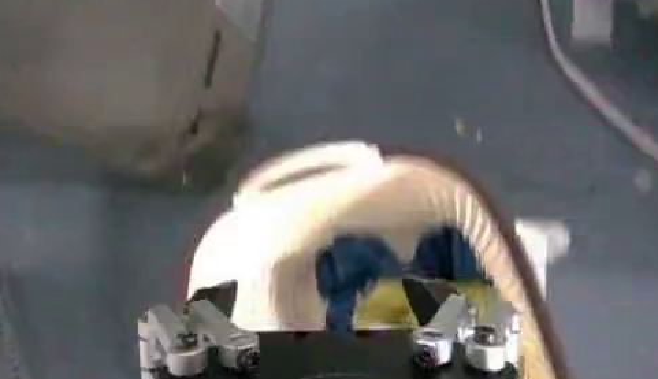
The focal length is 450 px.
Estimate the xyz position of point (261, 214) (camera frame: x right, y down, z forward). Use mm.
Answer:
(-81, 29, 538)

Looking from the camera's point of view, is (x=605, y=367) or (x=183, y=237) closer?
(x=605, y=367)

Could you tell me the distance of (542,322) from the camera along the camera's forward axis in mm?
396

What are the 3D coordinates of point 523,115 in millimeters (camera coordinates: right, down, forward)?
(298, -114, 710)

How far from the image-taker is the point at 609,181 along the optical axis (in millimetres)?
651

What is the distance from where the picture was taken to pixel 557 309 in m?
0.639

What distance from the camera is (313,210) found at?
58.0 centimetres

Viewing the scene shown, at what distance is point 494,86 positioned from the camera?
2.408 ft

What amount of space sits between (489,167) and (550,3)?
28.3 cm

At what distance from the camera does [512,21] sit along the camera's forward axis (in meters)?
0.746

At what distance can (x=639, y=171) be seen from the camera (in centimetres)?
64.1

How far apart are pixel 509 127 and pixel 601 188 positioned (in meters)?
0.152

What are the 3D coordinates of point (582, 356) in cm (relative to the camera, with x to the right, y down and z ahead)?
(33.5, 22.1, 61.5)

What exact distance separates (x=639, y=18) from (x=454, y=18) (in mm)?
264

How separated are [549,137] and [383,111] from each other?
260 mm

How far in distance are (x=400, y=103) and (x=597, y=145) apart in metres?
0.300

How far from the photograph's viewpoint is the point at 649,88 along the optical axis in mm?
659

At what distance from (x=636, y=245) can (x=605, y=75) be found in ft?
0.818

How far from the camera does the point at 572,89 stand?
0.693 metres

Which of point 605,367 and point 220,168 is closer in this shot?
point 605,367
